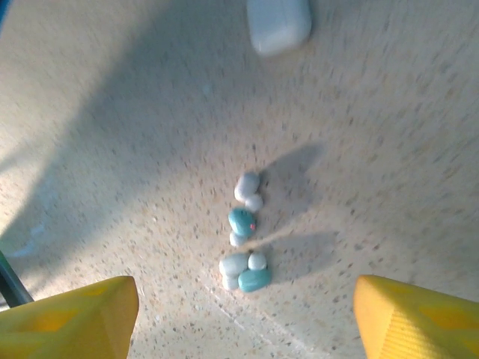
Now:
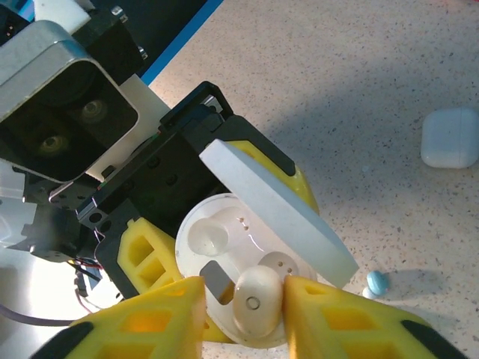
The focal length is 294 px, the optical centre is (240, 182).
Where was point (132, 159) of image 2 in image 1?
out of view
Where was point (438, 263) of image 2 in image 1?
[302, 172]
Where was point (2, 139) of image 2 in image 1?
moved
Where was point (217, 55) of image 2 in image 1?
[35, 17]
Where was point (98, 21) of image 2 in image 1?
moved
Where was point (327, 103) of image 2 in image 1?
[153, 28]
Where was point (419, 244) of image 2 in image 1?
[278, 157]
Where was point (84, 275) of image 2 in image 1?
out of view
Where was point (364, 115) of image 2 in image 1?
[192, 26]
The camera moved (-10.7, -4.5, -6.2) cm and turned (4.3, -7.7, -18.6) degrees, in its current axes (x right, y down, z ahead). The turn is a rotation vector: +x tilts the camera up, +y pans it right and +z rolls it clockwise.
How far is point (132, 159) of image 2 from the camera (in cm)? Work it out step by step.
Same point in image 1: out of view, so can't triangulate
Depth by eye ≈ 14.4 cm
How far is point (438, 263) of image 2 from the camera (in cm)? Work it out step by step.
Same point in image 1: (302, 172)
Lens distortion: small
Without the rotation = (302, 172) rotated by (-4.3, 7.7, 18.6) degrees = (341, 221)
Disparity in x = 341 - 438 = -97 px
Pixels from centre = 341 - 240 = 101 px
Depth = (focal length × move right - pixels from centre × move ahead) / disparity = (294 × (-10.7) - 101 × (-6.2)) / (-97) = (-3145.8 - (-626.2)) / (-97) = -2519.6 / (-97) = 26.0 cm
